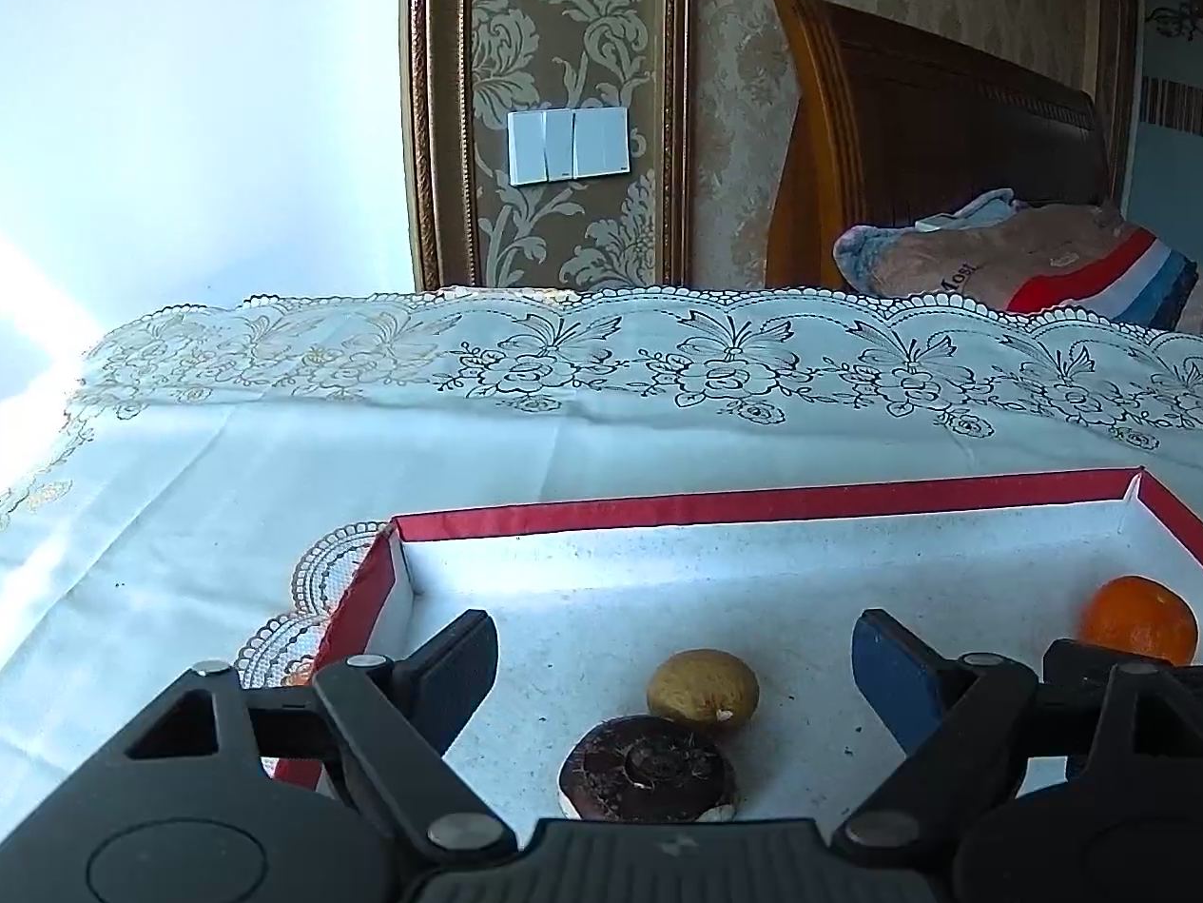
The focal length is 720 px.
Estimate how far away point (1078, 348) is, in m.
0.496
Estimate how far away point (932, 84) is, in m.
1.246
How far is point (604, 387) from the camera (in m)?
0.411
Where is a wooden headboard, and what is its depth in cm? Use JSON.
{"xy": [908, 120], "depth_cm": 118.7}
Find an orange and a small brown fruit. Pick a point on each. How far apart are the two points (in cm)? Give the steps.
Orange: at (1135, 614), depth ≈ 19.8 cm
Small brown fruit: at (696, 687), depth ≈ 18.7 cm
Gap in the image plane ≈ 14.9 cm
Depth gap = 19.8 - 18.7 = 1.1 cm
Straight-line distance = √(gap in the image plane² + depth gap²) = √(14.9² + 1.1²) = 14.9 cm
